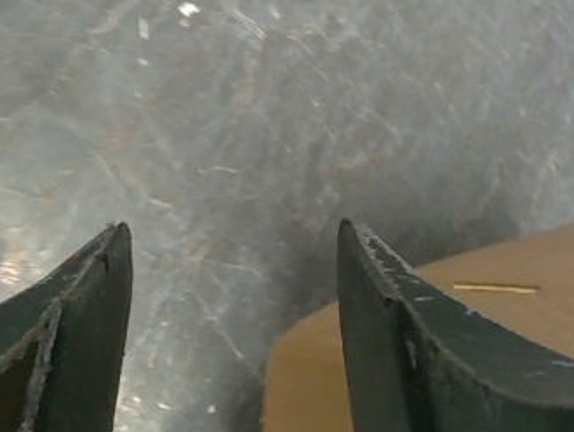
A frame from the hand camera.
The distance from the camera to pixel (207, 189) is 27 centimeters.
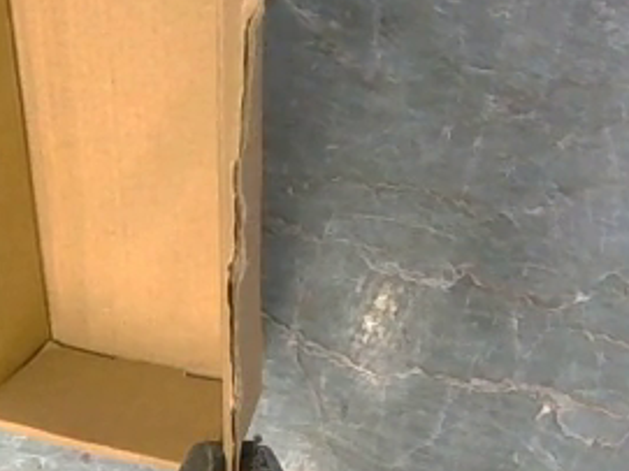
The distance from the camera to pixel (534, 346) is 36 centimeters.
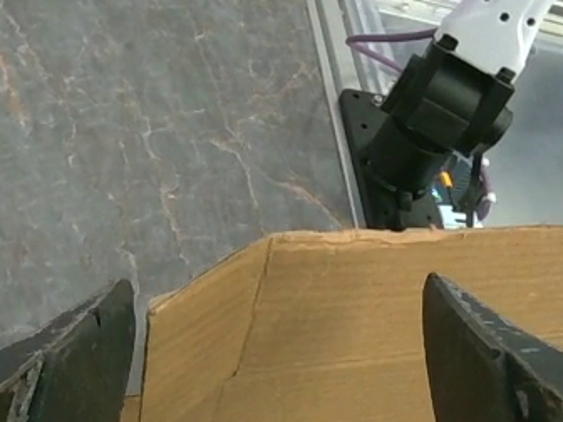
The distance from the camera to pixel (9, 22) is 56 centimeters.
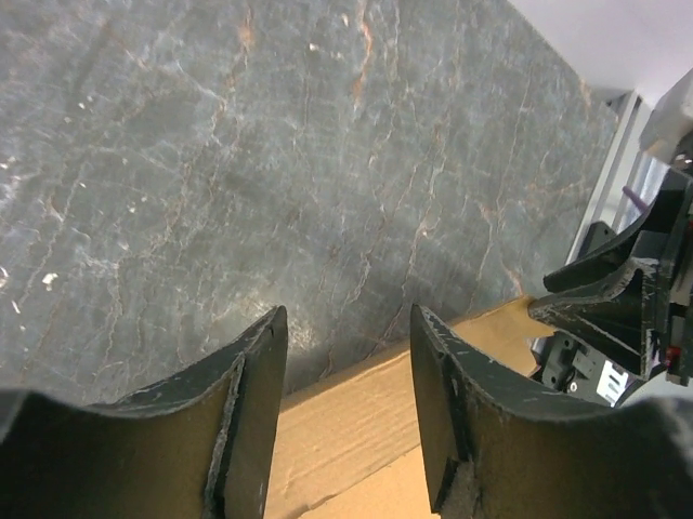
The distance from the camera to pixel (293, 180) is 33 centimeters.
